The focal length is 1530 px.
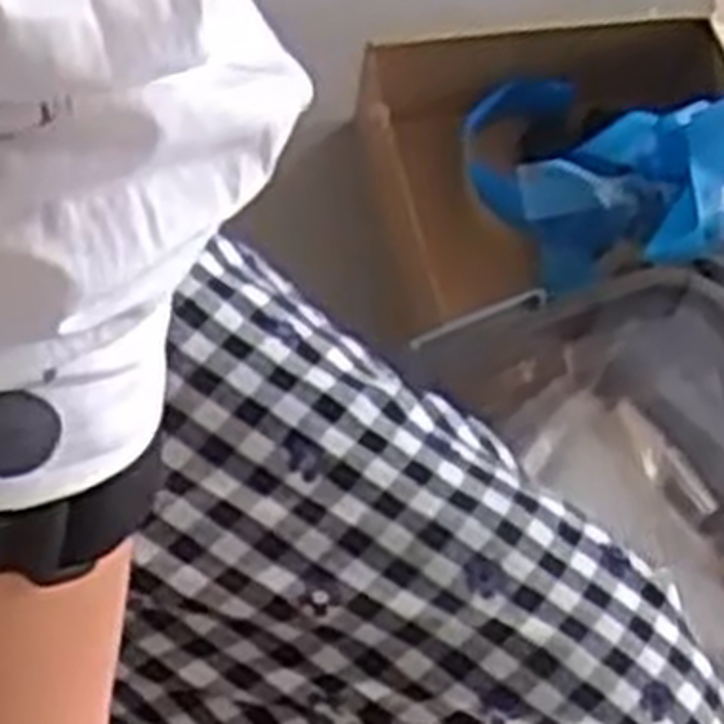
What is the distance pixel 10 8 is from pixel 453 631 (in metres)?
0.232

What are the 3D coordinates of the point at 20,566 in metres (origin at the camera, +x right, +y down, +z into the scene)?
(-0.062, 0.037, 0.273)

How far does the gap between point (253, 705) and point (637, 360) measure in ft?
1.778

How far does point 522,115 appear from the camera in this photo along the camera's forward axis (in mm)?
1166

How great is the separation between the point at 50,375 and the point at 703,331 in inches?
27.09

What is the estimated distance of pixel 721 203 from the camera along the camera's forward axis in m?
1.055

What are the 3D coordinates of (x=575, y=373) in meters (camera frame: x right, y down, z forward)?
(0.125, 0.007, 0.903)

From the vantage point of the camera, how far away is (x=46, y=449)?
0.260 metres

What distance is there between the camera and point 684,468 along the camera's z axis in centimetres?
94.1

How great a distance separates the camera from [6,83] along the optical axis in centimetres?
21.7

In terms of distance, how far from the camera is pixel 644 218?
1.091 metres

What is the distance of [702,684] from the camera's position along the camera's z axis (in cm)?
42.1

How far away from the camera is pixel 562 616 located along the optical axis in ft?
1.345

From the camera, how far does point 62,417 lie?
260mm

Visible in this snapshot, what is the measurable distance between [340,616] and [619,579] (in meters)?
0.082

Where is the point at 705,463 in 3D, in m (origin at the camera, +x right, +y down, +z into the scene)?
(0.209, 0.062, 0.936)
